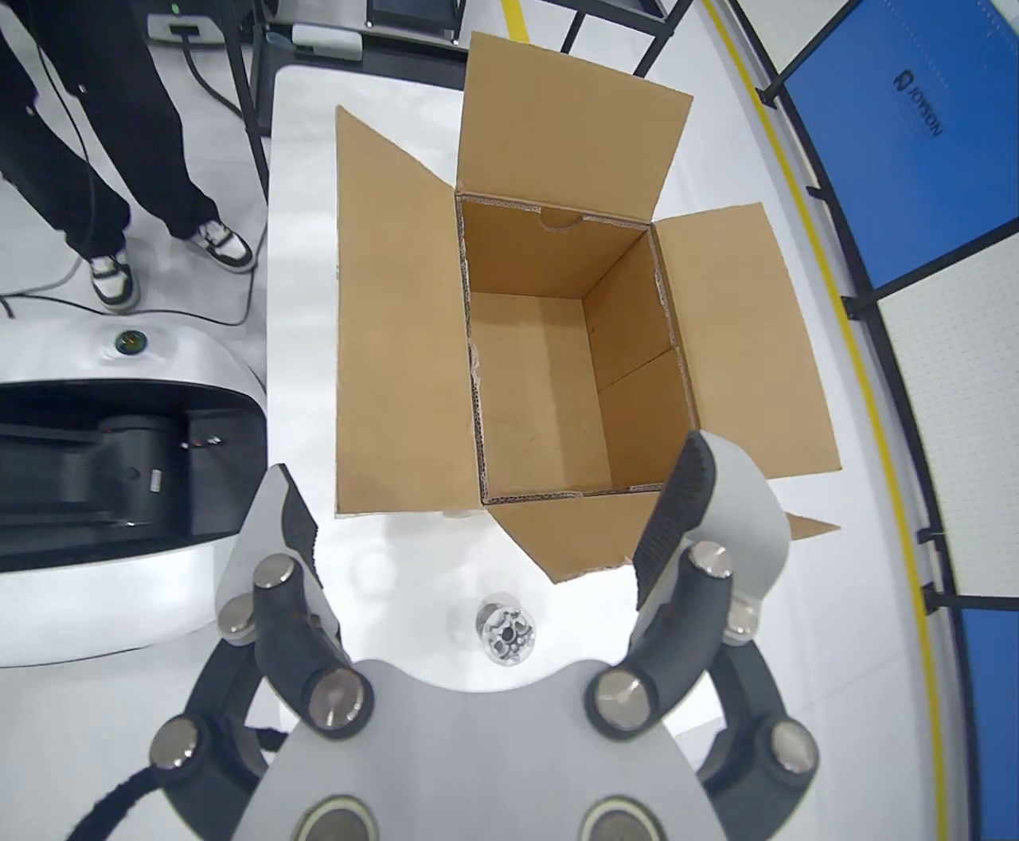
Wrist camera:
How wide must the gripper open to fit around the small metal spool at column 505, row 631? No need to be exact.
6 cm
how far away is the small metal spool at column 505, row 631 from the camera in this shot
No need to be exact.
39 cm
